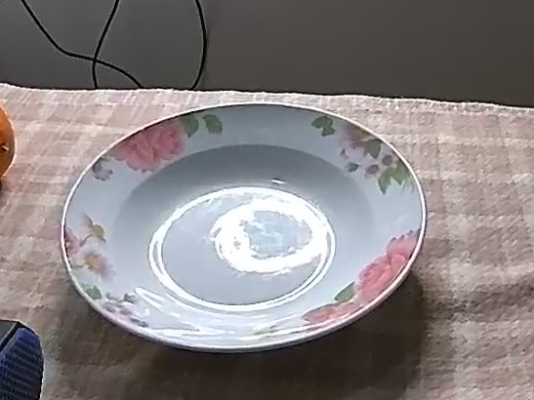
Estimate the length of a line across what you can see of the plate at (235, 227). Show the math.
Actual size ≈ 17.5 cm
Opposite edges: (61, 227), (424, 227)
Apparent size = 424 - 61 = 363 px
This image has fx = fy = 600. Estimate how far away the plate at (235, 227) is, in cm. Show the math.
Distance = focal length · actual size / apparent size = 600 · 17.5 / 363 = 28.9 cm
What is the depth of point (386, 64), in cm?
72.3
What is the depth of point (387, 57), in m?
0.717
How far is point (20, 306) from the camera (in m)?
0.281
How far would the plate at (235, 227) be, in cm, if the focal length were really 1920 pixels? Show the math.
Distance = focal length · actual size / apparent size = 1920 · 17.5 / 363 = 92.6 cm
